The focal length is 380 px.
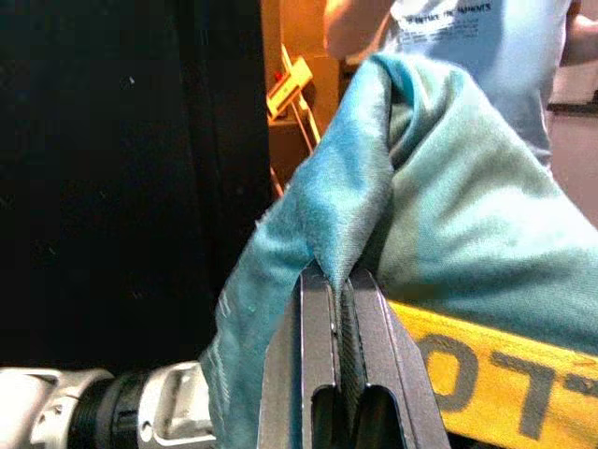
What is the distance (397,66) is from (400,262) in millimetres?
66

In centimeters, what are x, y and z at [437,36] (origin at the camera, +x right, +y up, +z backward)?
(26.1, 34.6, -70.4)

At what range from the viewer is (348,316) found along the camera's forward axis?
0.274 feet

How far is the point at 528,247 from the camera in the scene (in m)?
0.113

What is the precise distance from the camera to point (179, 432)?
0.231 metres

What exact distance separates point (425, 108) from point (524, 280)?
59 millimetres

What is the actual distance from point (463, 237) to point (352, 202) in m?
0.038

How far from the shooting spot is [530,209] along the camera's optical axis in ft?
0.399

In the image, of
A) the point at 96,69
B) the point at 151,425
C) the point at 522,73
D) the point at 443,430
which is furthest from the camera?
the point at 522,73

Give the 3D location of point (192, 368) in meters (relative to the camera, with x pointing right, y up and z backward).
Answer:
(-0.075, -0.104, -0.265)

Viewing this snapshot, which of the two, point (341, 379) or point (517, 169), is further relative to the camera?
point (517, 169)

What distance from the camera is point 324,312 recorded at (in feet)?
0.269

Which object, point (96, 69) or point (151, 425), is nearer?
point (151, 425)

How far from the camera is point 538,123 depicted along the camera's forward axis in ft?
2.293

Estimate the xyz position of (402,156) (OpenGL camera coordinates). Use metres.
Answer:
(0.034, 0.021, -0.125)

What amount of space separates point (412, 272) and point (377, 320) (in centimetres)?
4.0

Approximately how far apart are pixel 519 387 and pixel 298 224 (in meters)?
0.075

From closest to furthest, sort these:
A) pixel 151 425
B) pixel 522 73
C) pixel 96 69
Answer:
pixel 151 425, pixel 96 69, pixel 522 73

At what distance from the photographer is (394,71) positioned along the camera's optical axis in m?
0.126

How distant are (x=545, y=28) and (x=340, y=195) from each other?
74.2cm

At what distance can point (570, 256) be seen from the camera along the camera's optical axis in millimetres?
107

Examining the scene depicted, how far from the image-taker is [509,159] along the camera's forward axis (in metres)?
0.122

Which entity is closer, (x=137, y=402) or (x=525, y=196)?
(x=525, y=196)
